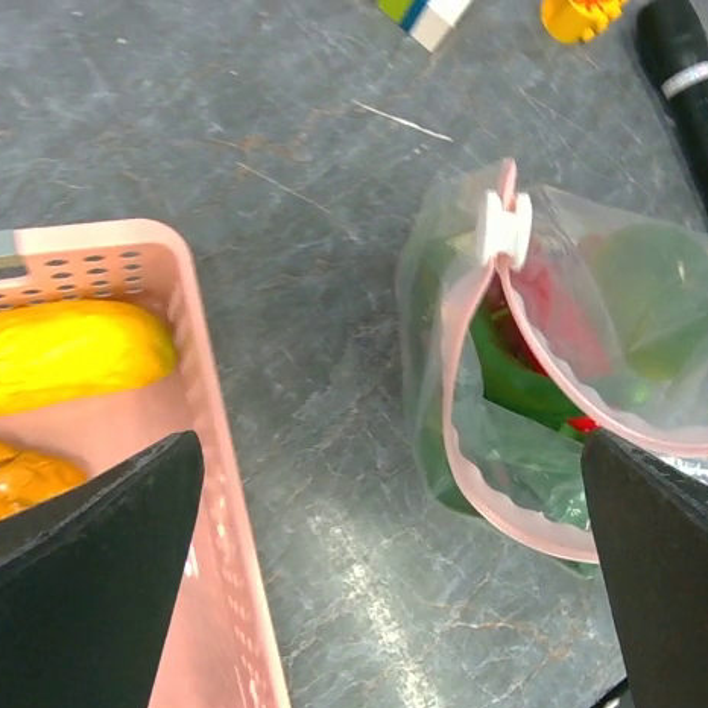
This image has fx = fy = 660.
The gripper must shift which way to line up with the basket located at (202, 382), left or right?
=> Left.
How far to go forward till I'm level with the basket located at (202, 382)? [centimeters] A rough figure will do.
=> Around 9 cm.
